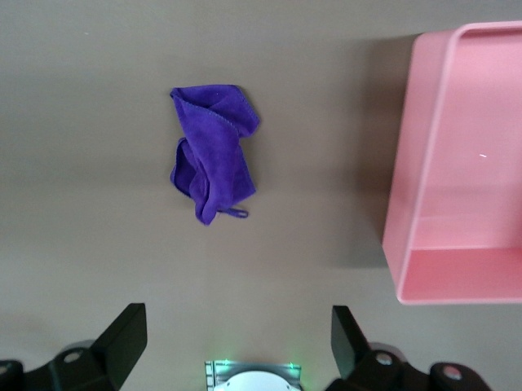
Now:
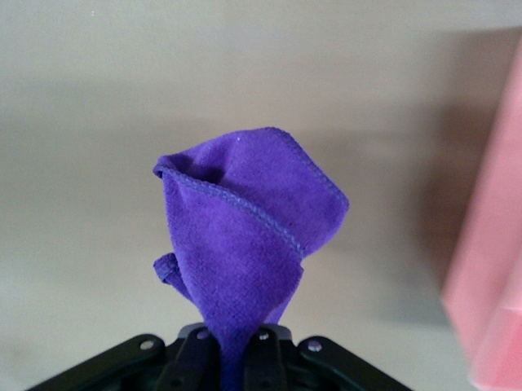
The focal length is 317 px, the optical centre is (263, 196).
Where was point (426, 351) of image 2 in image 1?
[375, 289]
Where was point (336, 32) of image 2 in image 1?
[278, 43]
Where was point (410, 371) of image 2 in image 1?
[365, 307]
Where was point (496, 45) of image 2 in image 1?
[394, 48]
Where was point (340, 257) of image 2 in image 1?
[299, 218]
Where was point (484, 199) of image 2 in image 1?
[397, 162]
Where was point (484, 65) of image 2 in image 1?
[388, 63]
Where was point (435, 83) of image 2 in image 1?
[356, 77]
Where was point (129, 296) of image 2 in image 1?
[128, 269]
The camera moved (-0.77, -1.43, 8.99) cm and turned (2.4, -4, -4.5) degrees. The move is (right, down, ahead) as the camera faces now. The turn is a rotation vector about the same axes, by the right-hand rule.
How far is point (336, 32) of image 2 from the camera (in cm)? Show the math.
In image 1: (278, 43)
Lens distortion: small
Without the rotation = (278, 43) rotated by (-2.4, 4, 4.5) degrees = (311, 61)
Parallax in y = 61 − 32 = 29 px
Pixels from centre = 61 − 196 = -135 px
Depth = (focal length × move down − pixels from centre × move ahead) / parallax = (317 × (-1.43) − (-135) × 8.99) / 29 = (-453.31 − (-1213.65)) / 29 = 760.34 / 29 = 26.2 cm
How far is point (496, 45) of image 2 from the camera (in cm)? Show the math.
In image 1: (394, 48)
Lens distortion: small
Without the rotation = (394, 48) rotated by (-2.4, 4, 4.5) degrees = (429, 71)
Parallax in x = 429 − 496 = -67 px
Pixels from centre = 429 − 263 = 166 px
Depth = (focal length × move right − pixels from centre × move ahead) / parallax = (317 × (-0.77) − 166 × 8.99) / (-67) = (-244.09 − 1492.34) / (-67) = -1736.43 / (-67) = 25.9 cm
